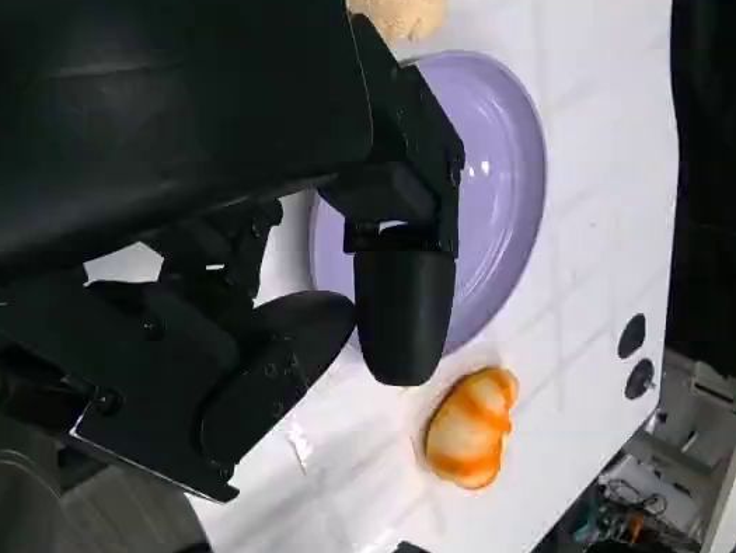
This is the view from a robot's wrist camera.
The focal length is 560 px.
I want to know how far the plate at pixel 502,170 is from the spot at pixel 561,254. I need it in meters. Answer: Around 0.133 m.
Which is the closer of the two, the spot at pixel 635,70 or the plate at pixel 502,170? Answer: The nearer one is the plate at pixel 502,170.
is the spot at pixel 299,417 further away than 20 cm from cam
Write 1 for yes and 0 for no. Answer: 1
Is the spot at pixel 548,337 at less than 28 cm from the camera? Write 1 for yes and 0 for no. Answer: 0
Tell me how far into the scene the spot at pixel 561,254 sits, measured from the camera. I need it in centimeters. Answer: The camera is 48.9 cm from the spot at pixel 561,254.
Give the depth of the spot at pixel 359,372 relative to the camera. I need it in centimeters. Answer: About 37.5 cm from the camera.
